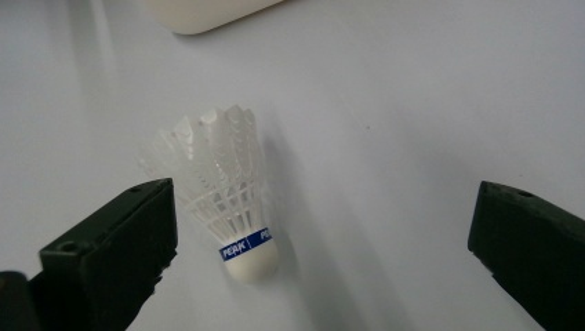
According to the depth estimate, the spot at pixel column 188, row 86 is 8.3 inches from the camera.
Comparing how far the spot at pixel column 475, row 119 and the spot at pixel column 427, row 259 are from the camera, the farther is the spot at pixel column 475, row 119.
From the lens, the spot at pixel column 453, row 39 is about 7.9 inches away.
